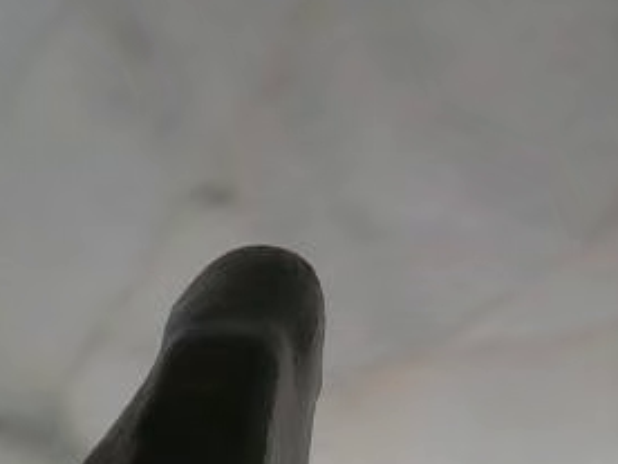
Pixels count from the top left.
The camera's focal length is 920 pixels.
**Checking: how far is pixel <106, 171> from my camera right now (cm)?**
78.9 centimetres

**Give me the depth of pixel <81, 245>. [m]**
0.801 metres

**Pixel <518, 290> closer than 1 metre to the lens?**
Yes

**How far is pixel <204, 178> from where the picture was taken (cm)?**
74.9 centimetres

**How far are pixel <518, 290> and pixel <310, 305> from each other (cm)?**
56.9 centimetres

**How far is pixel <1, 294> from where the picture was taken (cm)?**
83.0 centimetres

